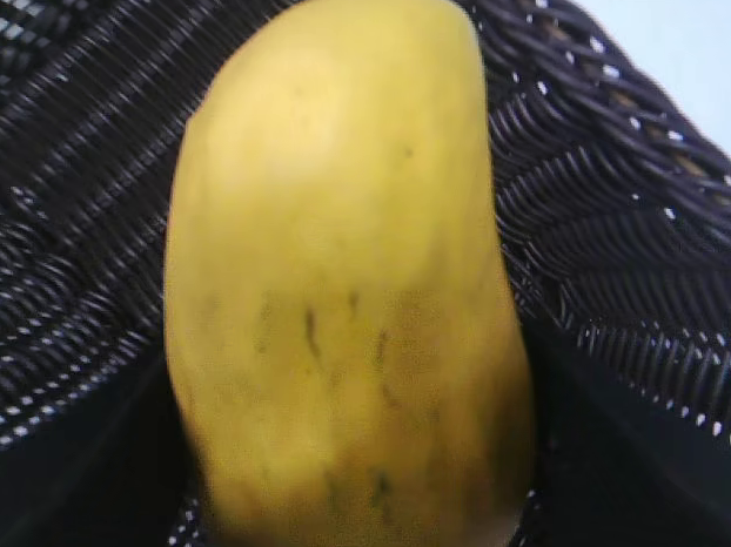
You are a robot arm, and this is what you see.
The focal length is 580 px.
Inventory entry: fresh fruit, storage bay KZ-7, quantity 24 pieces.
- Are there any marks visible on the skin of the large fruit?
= Yes, there are several small dark marks on its skin.
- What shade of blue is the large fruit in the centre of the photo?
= It is yellow, not blue.
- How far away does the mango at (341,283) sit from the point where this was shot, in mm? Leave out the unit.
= 74
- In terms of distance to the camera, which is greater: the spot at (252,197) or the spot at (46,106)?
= spot at (46,106)
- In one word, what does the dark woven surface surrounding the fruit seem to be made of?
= Wicker
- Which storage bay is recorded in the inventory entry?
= Storage bay KZ-7
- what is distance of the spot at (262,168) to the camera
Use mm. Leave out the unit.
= 72
